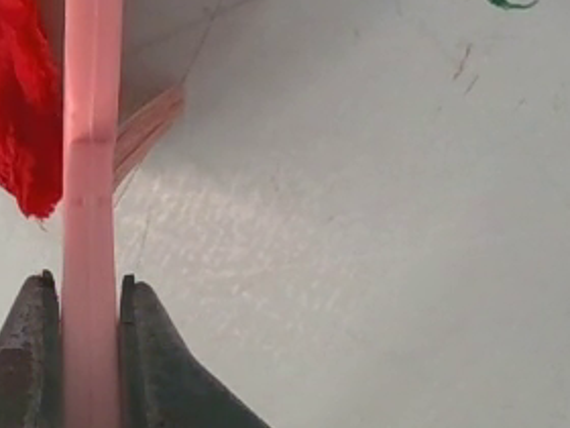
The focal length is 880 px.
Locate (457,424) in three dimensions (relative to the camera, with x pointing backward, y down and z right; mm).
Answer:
(-279, 63, 49)

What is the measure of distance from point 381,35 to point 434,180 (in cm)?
4.3

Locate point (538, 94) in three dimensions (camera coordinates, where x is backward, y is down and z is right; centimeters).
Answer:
(-24.4, -3.1, 6.4)

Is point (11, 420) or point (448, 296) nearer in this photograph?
point (11, 420)

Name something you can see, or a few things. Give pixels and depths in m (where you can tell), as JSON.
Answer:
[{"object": "pink brush", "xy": [94, 13]}, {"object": "red scrap", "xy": [9, 54], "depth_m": 0.252}]

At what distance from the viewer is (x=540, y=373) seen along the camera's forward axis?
26.7 centimetres

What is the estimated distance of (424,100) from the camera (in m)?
0.251

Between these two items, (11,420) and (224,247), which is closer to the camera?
(11,420)

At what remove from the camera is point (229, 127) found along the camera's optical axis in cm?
26.7

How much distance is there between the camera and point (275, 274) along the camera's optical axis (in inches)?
10.94

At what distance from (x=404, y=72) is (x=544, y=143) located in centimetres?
4.0

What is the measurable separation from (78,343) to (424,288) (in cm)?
17.1

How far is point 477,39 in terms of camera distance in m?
0.243

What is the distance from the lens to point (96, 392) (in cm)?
9.8

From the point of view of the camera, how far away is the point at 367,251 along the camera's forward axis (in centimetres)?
26.9

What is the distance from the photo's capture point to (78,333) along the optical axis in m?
0.113

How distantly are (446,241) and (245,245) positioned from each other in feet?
0.195
